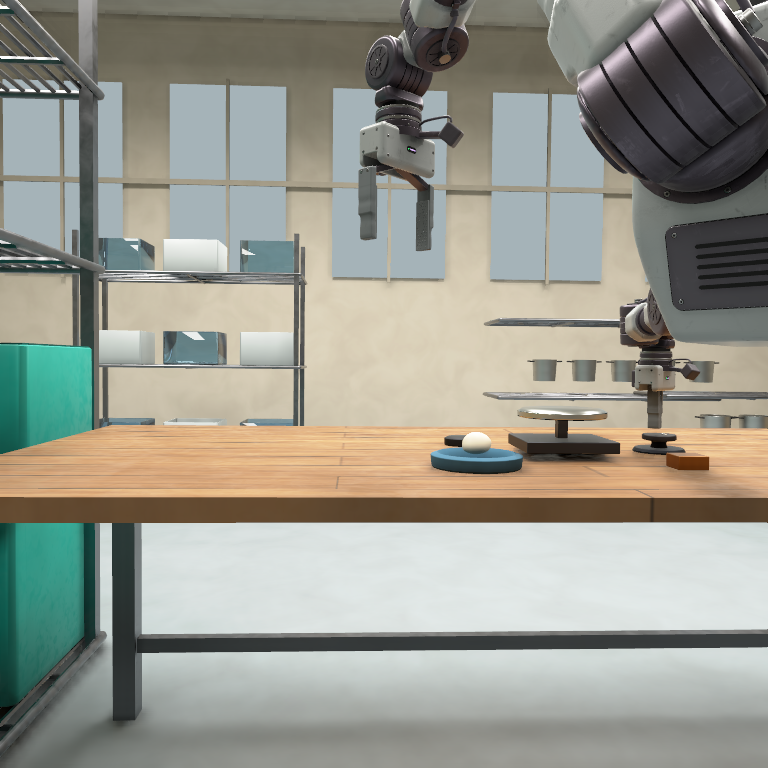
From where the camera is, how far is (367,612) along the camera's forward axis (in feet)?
8.625

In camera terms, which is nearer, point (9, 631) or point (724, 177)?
point (724, 177)

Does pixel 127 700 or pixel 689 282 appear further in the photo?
pixel 127 700

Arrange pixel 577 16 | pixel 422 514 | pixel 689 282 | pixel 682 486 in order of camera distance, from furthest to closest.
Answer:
1. pixel 682 486
2. pixel 422 514
3. pixel 689 282
4. pixel 577 16

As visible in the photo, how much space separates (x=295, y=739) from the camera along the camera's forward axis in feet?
5.721

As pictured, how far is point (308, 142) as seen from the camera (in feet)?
21.197

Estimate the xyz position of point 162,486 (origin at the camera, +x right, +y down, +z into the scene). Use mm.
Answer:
(-325, 150, 983)

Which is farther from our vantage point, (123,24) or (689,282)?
(123,24)

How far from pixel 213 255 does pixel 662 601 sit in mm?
3282

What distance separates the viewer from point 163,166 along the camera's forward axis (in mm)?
6410

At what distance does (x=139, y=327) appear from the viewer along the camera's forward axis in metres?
6.453

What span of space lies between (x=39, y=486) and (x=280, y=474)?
1.160 feet

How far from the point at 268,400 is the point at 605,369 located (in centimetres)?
334.7

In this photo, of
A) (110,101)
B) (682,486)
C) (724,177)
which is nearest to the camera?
(724,177)

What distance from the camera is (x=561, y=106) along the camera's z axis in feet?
21.402

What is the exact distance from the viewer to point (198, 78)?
6396 mm

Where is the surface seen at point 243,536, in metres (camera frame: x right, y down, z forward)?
(-0.785, 0.852, 3.741)

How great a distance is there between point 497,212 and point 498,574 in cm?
430.8

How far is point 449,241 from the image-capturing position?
21.496ft

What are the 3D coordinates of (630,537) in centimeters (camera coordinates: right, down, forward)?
(140.0, 87.2, 380.1)

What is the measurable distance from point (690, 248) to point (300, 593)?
256.8cm

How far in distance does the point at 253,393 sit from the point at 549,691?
4.915 metres

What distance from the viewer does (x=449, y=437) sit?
4.889 feet
